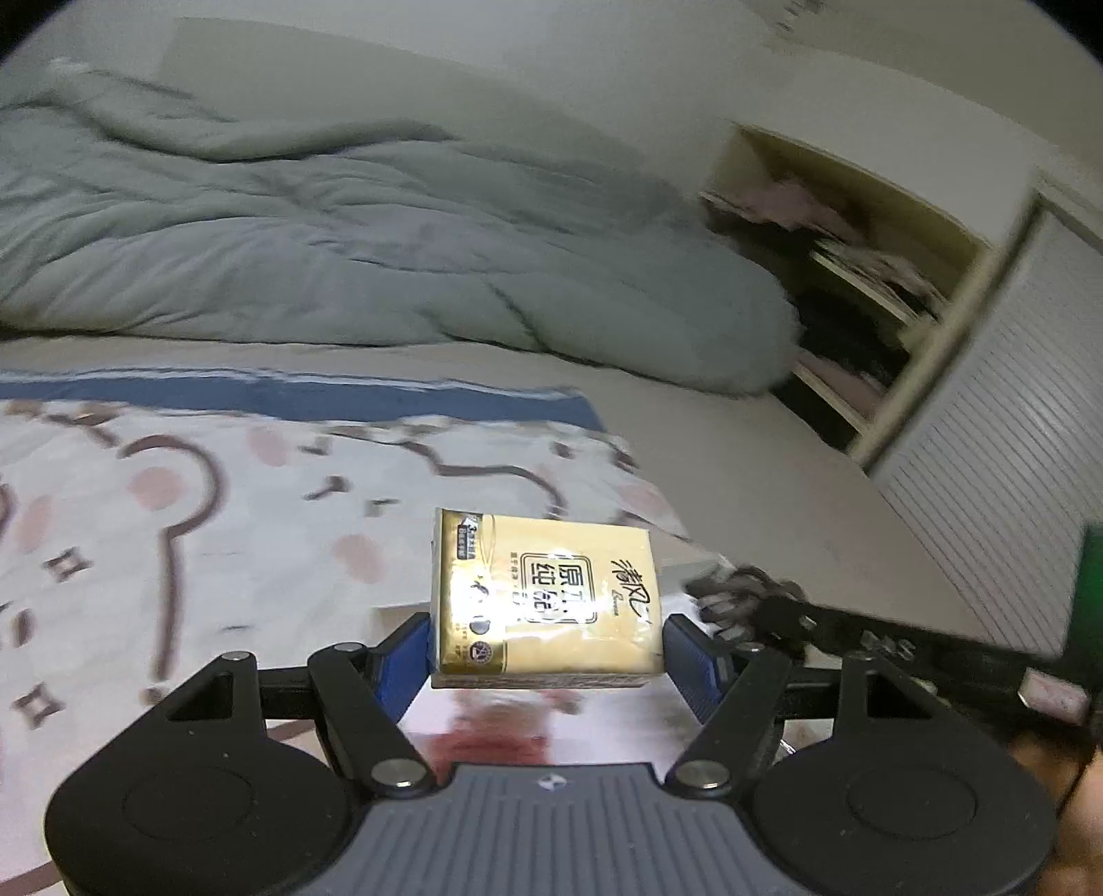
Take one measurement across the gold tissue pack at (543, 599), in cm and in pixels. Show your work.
Physical span ≈ 6.6 cm
Edges: (432, 598), (660, 602)
Apparent span = sqrt((660 - 432)^2 + (602 - 598)^2) = 228 px
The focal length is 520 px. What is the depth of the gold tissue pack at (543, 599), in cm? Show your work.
Depth = focal length * physical span / apparent span = 520 * 6.6 / 228 = 15.1 cm
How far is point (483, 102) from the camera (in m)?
0.841
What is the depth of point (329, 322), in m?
0.550
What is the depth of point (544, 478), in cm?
50.5
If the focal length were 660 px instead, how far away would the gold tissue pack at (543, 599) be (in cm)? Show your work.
Depth = focal length * physical span / apparent span = 660 * 6.6 / 228 = 19.1 cm
